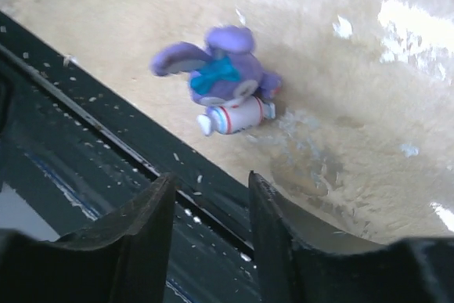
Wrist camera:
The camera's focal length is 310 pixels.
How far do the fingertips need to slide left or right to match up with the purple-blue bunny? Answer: Right: 0.7 centimetres.
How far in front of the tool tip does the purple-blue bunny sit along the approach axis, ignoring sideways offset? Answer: 1.8 centimetres.
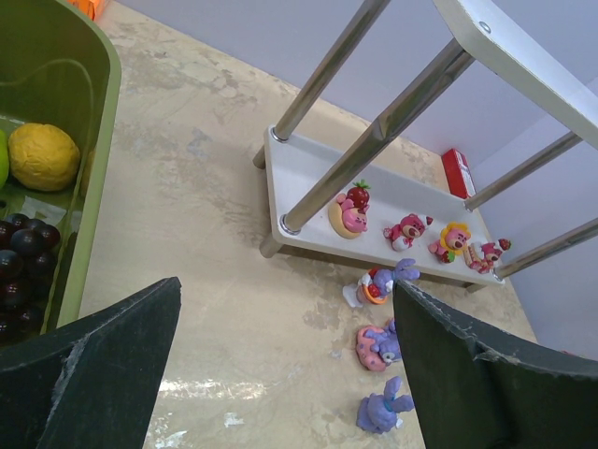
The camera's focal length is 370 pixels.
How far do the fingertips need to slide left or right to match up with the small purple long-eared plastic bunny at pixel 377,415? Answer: Right: 9.1 centimetres.
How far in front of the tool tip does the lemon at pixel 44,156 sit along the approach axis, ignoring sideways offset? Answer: 18.0 centimetres.
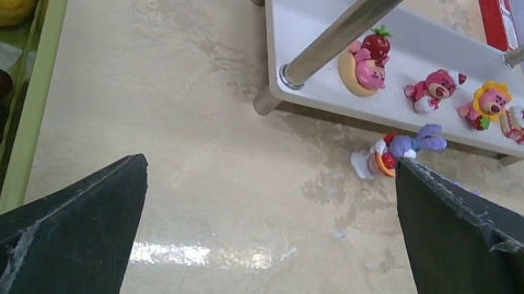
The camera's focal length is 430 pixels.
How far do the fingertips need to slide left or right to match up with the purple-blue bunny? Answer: Right: 13.3 centimetres.
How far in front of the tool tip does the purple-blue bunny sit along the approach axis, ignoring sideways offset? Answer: 19.3 centimetres.
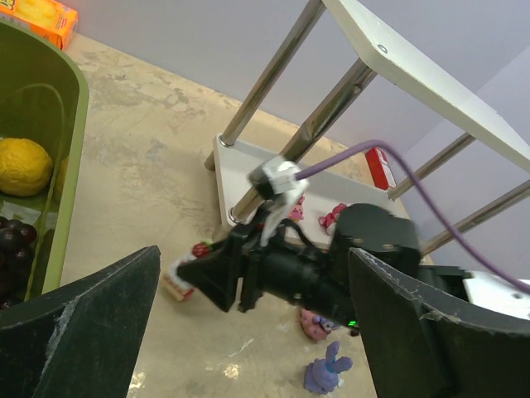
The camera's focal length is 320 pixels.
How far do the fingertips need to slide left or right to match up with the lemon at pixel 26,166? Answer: Left: 24.3 centimetres.
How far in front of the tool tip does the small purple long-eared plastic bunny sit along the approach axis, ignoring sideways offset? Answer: 3.2 centimetres.
